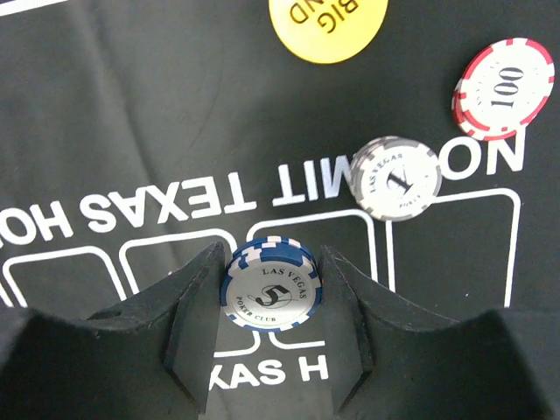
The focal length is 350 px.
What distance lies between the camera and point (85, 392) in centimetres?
4.8

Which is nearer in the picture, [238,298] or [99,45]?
[238,298]

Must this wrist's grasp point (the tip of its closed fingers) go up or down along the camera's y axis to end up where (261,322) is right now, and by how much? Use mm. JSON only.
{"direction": "down", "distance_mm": 27}

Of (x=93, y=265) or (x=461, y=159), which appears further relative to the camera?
(x=93, y=265)

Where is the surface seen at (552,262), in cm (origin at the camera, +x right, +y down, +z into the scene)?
(15.8, 3.1, 19.7)

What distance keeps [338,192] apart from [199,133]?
0.078 meters

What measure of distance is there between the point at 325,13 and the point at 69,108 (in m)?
0.132

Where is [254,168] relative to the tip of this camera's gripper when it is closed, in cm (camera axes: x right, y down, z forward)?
(-1.0, -4.0, 3.2)

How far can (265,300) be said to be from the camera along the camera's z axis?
0.135 m

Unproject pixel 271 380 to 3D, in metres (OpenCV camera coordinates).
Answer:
(-0.005, 0.121, 0.241)

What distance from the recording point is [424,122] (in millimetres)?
168

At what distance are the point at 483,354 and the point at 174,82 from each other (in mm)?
167

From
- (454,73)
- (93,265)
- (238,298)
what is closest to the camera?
(238,298)

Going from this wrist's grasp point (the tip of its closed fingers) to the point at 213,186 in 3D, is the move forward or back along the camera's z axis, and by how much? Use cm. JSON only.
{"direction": "forward", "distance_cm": 3.6}

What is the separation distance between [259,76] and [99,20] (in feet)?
0.253

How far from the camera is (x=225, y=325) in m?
0.223

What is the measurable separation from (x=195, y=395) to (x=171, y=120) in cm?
12.7

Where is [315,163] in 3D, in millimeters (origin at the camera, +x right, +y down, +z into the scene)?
(19, -24, 179)

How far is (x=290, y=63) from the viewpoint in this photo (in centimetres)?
16.0

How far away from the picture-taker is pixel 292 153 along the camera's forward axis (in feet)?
0.581

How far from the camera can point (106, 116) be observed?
6.82 inches

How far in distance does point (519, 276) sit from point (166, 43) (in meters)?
0.230

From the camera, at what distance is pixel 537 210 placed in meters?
0.184

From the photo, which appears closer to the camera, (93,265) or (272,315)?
(272,315)

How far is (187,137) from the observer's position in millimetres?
176

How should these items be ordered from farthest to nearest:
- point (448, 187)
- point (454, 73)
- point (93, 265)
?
point (93, 265)
point (448, 187)
point (454, 73)

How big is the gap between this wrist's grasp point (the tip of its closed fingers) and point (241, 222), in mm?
49
